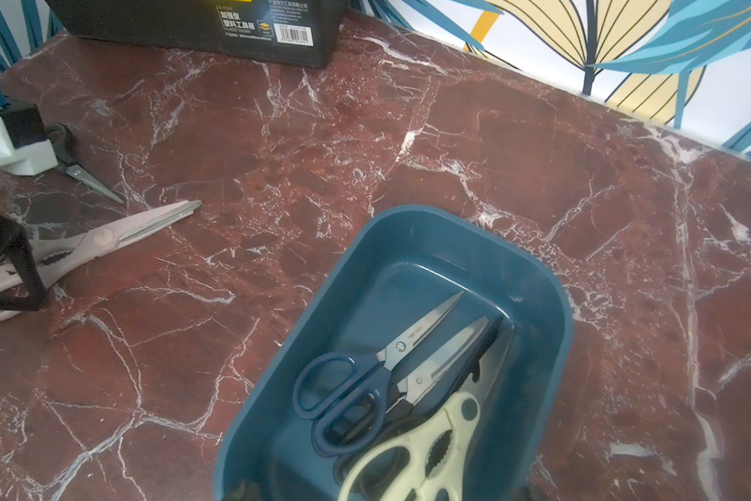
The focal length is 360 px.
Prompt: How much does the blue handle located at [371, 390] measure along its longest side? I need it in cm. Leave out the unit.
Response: 5.8

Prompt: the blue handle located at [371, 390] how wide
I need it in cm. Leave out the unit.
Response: 3.3

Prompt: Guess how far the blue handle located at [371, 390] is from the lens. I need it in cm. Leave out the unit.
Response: 26.4

